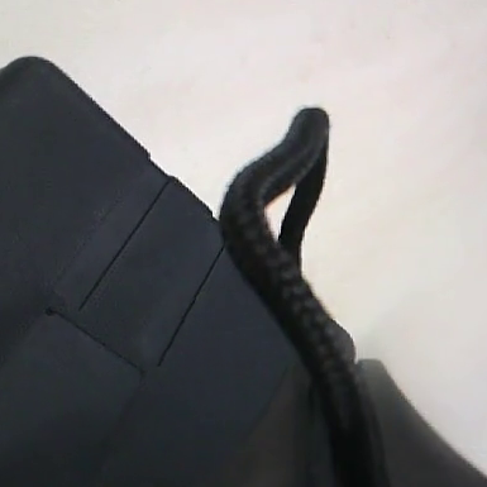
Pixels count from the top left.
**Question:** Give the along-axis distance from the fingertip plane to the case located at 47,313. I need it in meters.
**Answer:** 0.105 meters

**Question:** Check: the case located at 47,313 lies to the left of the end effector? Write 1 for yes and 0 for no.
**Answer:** 1

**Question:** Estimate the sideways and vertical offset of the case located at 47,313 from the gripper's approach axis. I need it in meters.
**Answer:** left 0.105 meters and down 0.022 meters

